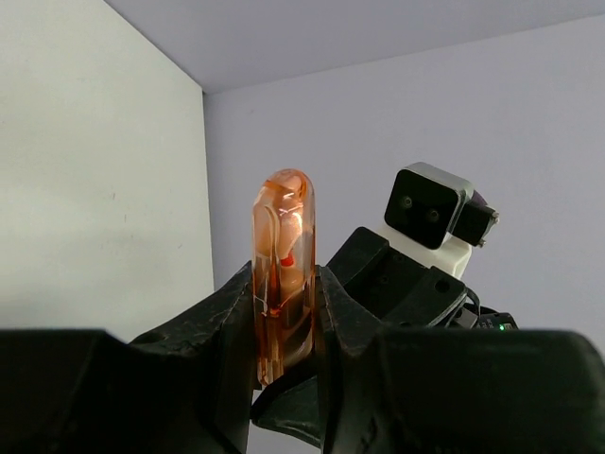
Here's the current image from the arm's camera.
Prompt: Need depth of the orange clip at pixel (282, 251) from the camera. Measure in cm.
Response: 11.3

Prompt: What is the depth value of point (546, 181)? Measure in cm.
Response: 69.4

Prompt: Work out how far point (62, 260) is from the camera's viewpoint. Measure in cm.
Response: 43.3

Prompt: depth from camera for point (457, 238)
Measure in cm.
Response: 22.6

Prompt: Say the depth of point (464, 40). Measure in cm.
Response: 73.9

